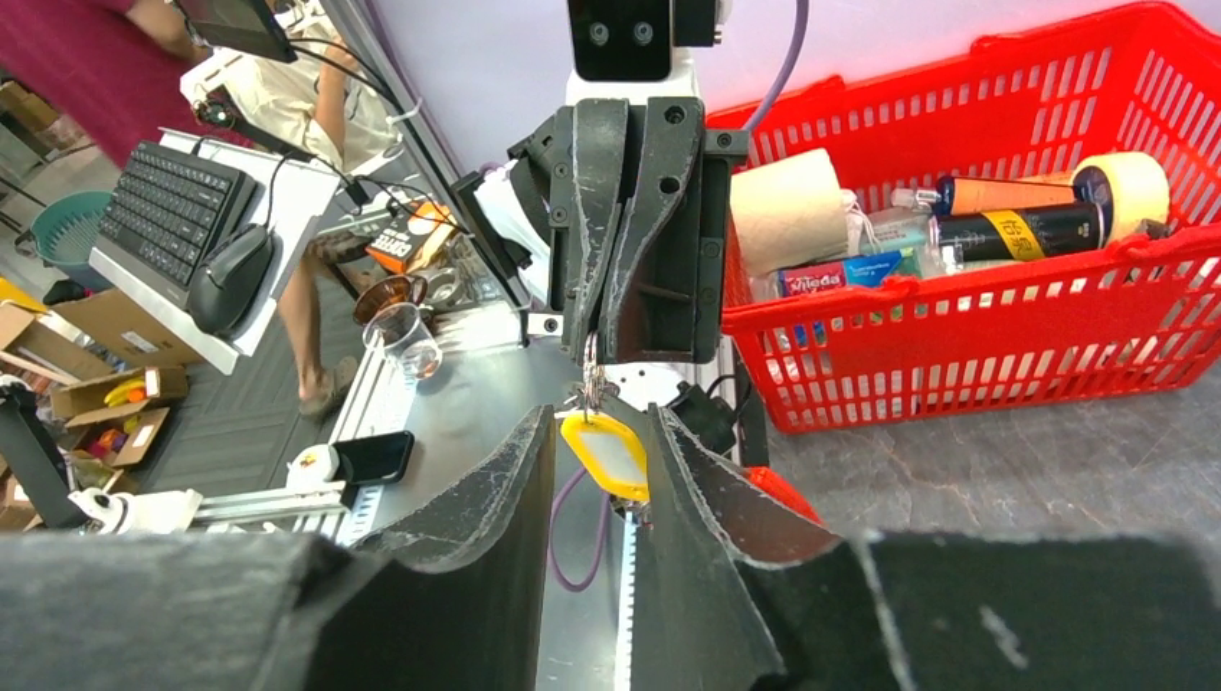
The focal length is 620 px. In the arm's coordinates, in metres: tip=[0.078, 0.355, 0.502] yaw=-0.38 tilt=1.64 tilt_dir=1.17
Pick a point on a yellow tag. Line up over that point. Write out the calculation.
Yellow tag: pixel (606, 454)
Where the gripper would land: (614, 447)
Error right in the image ≈ -0.002 m
Error up in the image ≈ 0.000 m
Image right, in the arm's axes = (cos(yaw), sin(yaw)) = (cos(-0.38), sin(-0.38)) = (0.929, -0.371)
Image up, in the arm's axes = (-sin(yaw), cos(yaw)) = (0.371, 0.929)
Move = error right * image right + error up * image up = -0.002 * (0.929, -0.371) + 0.000 * (0.371, 0.929) = (-0.002, 0.001) m
Target = tip + move = (0.078, 0.355) + (-0.002, 0.001) = (0.076, 0.356) m
Length of the move = sqrt((-0.002)^2 + 0.001^2) = 0.002 m
Lined up before moving (within 0.02 m)? 0.002 < 0.02, so yes
